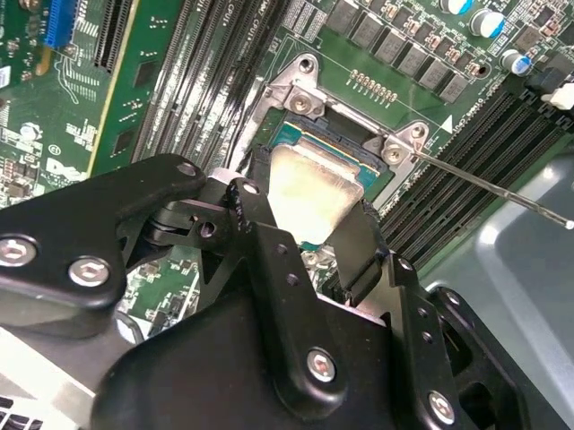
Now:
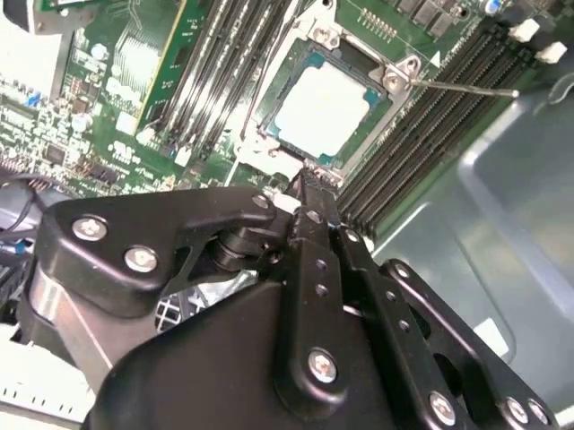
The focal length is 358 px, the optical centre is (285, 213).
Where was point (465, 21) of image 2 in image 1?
[484, 79]
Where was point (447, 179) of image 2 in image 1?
[462, 254]
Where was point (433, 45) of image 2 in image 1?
[444, 108]
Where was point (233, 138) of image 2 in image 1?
hidden
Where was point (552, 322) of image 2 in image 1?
out of view
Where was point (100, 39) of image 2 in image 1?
[29, 116]
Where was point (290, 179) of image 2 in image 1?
hidden
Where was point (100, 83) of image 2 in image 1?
[38, 164]
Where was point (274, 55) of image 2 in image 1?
[244, 126]
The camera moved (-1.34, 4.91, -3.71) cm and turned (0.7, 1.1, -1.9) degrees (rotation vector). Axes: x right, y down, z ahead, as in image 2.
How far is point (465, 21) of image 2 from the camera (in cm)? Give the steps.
In image 1: (484, 79)
Lens distortion: small
Without the rotation = (484, 79) rotated by (-0.7, -1.1, 1.9) degrees = (478, 92)
Parallax in y = 92 - 21 = 71 px
Pixels from centre = 92 - 213 = -121 px
Depth = (focal length × move down - pixels from centre × move ahead) / parallax = (358 × 4.91 - (-121) × (-3.71)) / 71 = (1757.78 - 448.91) / 71 = 1308.87 / 71 = 18.4 cm
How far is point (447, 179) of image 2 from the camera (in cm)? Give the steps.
In image 1: (462, 254)
Lens distortion: small
Without the rotation = (462, 254) rotated by (-0.7, -1.1, 1.9) degrees = (452, 264)
Parallax in y = 264 - 179 = 85 px
Pixels from centre = 264 - 213 = 51 px
Depth = (focal length × move down - pixels from centre × move ahead) / parallax = (358 × 4.91 - 51 × (-3.71)) / 85 = (1757.78 - (-189.21)) / 85 = 1946.99 / 85 = 22.9 cm
